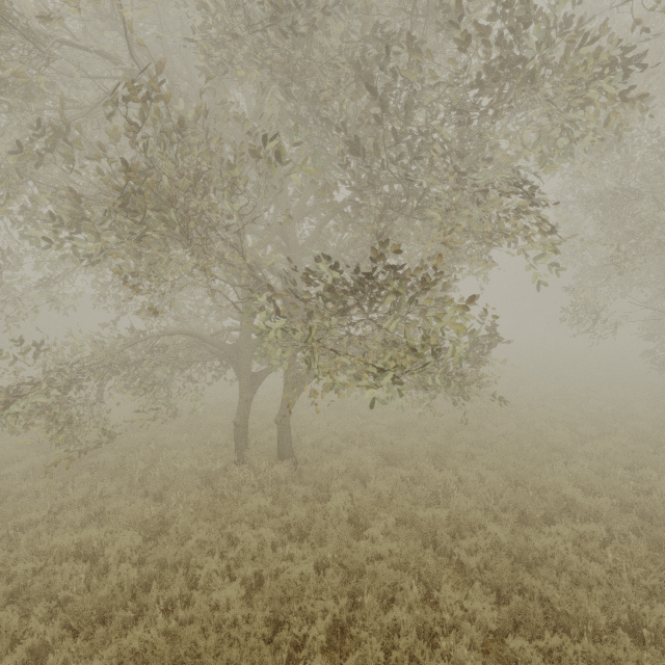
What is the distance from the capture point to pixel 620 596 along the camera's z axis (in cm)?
546

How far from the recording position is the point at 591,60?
4.51 metres

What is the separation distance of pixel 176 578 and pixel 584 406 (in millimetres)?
16802

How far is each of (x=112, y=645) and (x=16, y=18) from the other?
9.02m

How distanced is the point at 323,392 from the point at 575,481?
303 inches

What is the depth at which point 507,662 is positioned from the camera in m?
4.55

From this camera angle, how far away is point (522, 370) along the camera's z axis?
22.1 m

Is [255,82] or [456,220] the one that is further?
[255,82]

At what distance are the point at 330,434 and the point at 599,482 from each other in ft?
25.1

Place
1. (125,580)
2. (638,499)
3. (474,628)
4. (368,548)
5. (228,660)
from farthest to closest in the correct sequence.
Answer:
(638,499) > (368,548) > (125,580) > (474,628) > (228,660)

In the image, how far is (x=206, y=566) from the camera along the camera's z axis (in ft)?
18.6

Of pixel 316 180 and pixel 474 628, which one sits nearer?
pixel 474 628

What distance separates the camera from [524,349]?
31.3m

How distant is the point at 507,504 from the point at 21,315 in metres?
12.9

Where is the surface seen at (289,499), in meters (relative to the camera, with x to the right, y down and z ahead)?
(-1.00, 3.87, 7.71)

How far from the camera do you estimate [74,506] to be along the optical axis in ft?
25.3

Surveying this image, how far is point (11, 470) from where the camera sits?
921cm

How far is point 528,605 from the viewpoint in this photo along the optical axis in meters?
4.88

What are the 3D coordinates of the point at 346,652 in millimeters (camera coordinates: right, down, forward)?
(202, 4594, 4781)

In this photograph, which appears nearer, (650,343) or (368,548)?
(368,548)

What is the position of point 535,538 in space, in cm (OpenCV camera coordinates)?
(387, 393, 634)

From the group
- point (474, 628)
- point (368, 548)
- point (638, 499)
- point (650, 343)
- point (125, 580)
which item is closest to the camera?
point (474, 628)
